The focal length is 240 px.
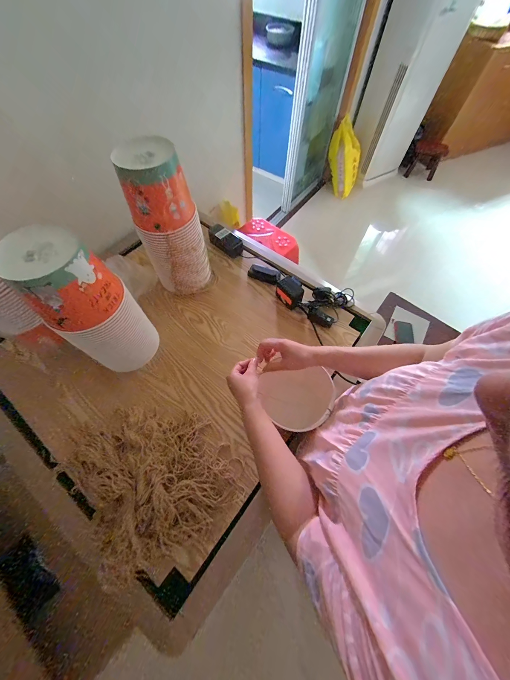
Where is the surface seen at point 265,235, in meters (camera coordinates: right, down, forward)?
(0.052, -0.494, 1.151)

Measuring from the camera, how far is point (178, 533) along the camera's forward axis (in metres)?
0.477

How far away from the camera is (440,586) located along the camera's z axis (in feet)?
0.557

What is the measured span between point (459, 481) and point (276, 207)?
2.228 m

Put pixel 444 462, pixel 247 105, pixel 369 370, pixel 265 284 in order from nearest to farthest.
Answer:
pixel 444 462
pixel 369 370
pixel 265 284
pixel 247 105

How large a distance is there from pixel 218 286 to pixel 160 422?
1.426ft

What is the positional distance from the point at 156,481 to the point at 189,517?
0.323 ft

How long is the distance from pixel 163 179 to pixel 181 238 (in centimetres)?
13.4

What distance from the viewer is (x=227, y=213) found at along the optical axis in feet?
3.830

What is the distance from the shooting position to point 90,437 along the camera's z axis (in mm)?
561

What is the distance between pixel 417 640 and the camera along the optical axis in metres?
0.159

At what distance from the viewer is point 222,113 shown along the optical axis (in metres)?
1.097

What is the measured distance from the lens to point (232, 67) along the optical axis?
96.5cm

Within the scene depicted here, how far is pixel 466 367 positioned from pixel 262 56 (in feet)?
8.134

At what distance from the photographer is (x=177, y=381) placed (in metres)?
0.648

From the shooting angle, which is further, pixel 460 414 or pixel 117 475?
pixel 117 475

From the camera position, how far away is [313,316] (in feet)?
2.355

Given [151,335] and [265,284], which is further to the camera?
[265,284]

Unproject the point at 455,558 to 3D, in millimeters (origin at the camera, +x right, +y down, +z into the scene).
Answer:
(145, 158, 175)

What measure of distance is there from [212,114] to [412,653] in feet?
5.174

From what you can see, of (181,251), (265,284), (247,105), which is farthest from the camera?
(247,105)

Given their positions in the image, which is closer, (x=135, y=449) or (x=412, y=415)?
(x=412, y=415)

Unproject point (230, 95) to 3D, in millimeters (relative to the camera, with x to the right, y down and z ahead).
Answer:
(-103, -1047, 1039)
